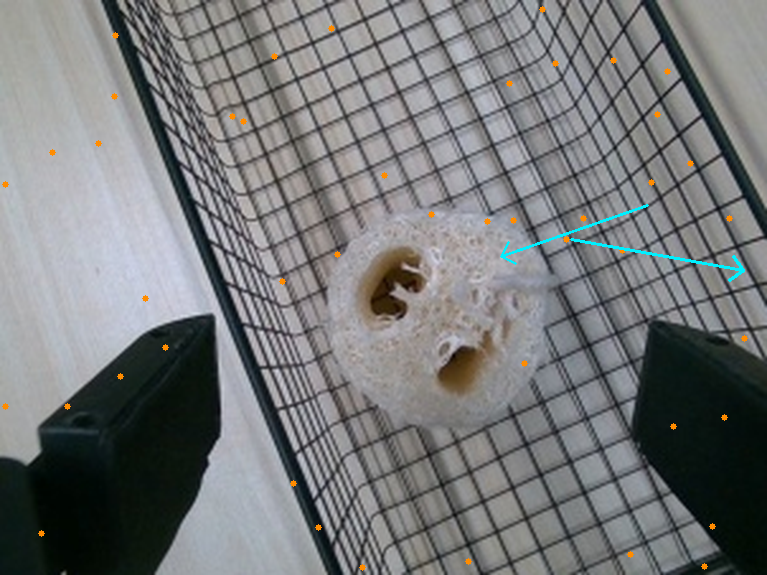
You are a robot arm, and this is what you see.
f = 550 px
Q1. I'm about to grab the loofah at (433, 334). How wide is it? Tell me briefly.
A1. Somewhere near 5.8 cm.

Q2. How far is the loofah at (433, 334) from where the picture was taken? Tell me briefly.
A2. 15.0 cm, roughly.

